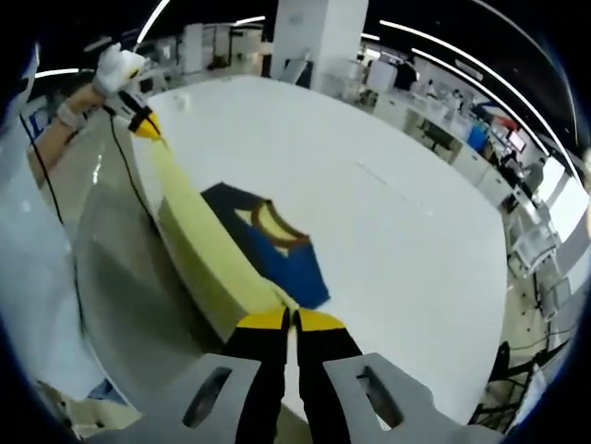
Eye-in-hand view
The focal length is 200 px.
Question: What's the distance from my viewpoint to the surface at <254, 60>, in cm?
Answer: around 407.6 cm

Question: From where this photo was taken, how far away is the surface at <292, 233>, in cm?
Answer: around 38.2 cm

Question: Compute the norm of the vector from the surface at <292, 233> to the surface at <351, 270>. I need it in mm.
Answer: around 134 mm

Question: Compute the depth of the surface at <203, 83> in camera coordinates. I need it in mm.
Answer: around 1256 mm

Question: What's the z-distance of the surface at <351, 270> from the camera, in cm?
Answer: around 34.7 cm

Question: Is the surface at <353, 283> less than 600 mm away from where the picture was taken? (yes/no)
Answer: yes

